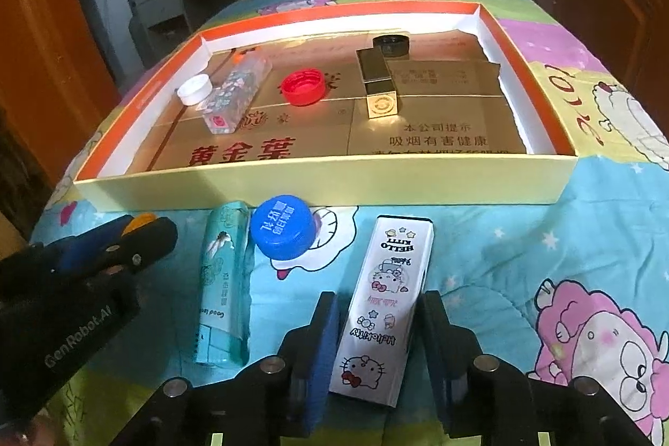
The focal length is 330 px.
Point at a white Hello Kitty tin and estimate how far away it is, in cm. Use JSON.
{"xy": [368, 369], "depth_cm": 10.6}
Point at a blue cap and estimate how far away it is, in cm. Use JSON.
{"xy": [282, 222], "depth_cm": 14.3}
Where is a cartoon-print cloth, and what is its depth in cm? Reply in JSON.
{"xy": [613, 282], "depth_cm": 12.6}
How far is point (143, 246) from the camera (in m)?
0.129
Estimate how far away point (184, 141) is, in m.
0.208
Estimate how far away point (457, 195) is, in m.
0.152
